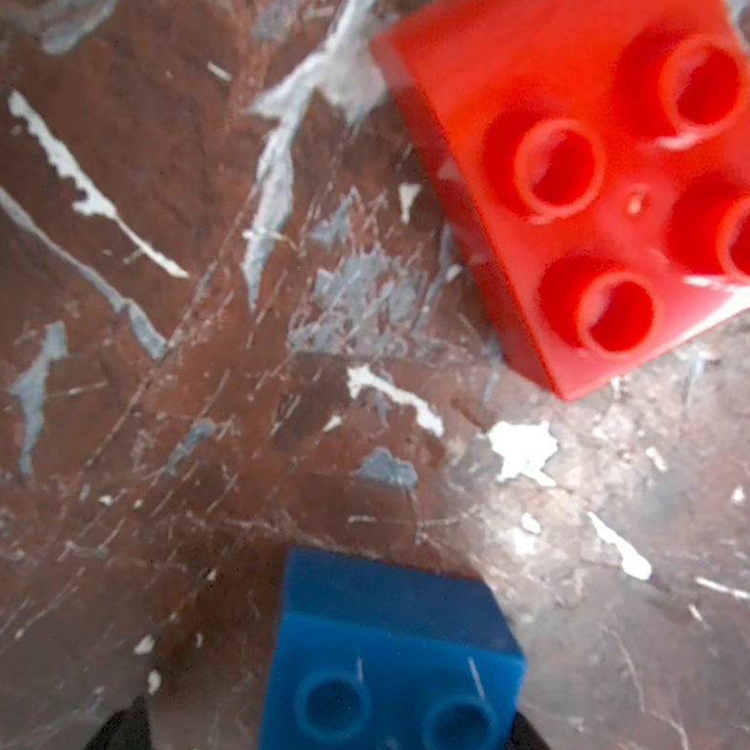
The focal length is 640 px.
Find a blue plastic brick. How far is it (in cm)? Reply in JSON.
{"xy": [393, 687], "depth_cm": 8.1}
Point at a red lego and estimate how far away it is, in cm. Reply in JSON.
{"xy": [570, 75], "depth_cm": 6.9}
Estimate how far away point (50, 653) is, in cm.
10.2
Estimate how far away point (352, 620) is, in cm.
8.2
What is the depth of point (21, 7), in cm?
8.5
